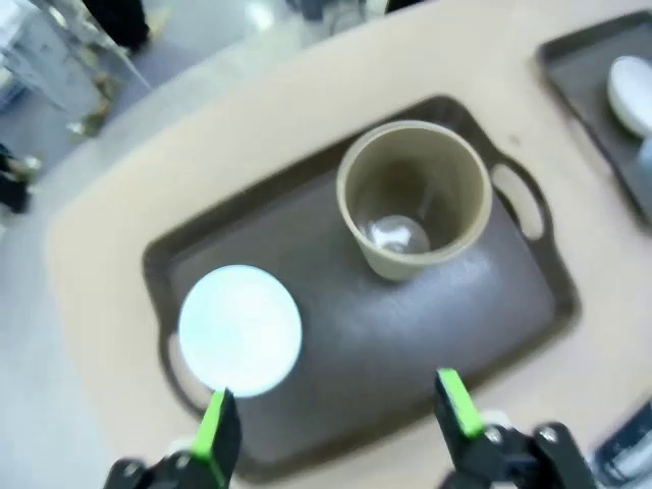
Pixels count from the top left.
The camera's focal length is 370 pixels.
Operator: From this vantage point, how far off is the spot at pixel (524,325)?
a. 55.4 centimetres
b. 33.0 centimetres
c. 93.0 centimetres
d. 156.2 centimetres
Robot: b
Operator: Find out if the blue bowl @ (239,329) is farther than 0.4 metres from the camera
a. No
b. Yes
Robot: a
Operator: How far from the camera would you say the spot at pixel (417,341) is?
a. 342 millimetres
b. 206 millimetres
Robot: a
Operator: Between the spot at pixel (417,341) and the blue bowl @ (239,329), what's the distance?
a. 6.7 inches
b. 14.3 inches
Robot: a
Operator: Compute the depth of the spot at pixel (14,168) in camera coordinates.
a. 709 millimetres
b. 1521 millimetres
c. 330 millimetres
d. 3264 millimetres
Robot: b
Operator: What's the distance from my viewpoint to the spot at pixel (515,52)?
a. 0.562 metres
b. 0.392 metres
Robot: b
